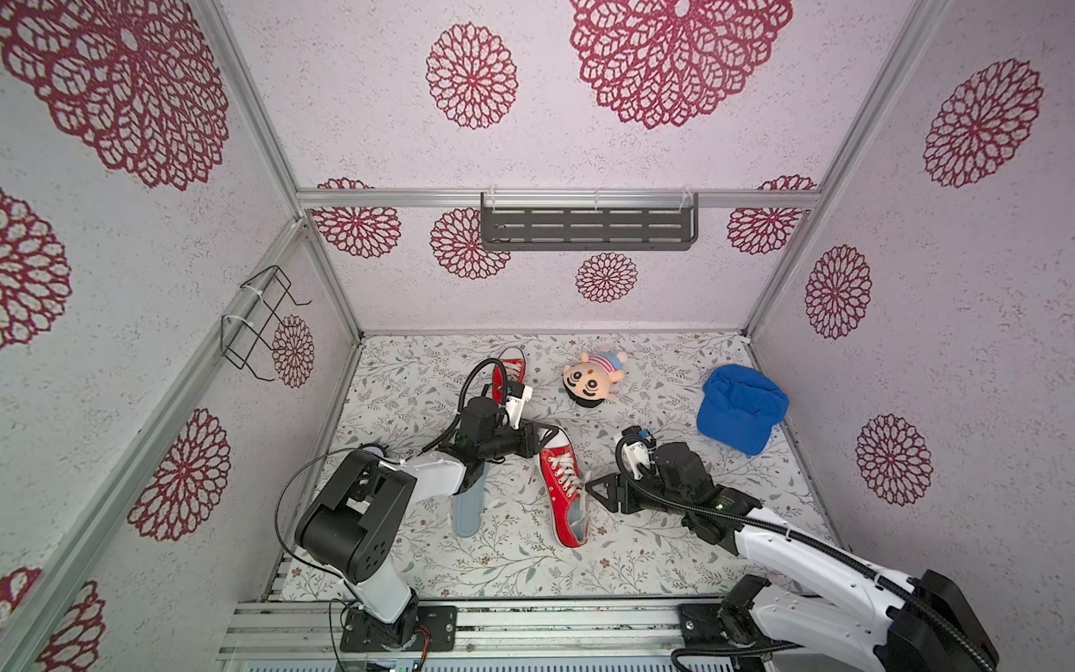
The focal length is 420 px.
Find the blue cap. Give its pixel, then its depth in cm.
(739, 409), 102.3 cm
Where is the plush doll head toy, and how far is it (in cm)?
(588, 382), 101.6 cm
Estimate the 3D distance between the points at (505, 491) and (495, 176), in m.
0.701
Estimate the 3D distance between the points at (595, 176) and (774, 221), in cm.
46.7
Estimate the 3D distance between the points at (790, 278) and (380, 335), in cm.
115.9
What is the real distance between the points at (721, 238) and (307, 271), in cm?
104.6
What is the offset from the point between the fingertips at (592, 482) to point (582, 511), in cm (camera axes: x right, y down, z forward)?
-1.9, 5.9, 1.0
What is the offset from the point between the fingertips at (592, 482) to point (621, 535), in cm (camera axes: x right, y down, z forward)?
7.0, 12.8, 6.8
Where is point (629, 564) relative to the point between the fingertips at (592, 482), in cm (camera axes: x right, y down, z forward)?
7.8, 17.2, 3.0
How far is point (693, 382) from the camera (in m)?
1.126
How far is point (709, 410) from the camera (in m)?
1.055
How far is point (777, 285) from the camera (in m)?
1.126
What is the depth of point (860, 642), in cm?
49.4
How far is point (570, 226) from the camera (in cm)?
95.6
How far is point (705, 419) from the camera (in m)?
1.056
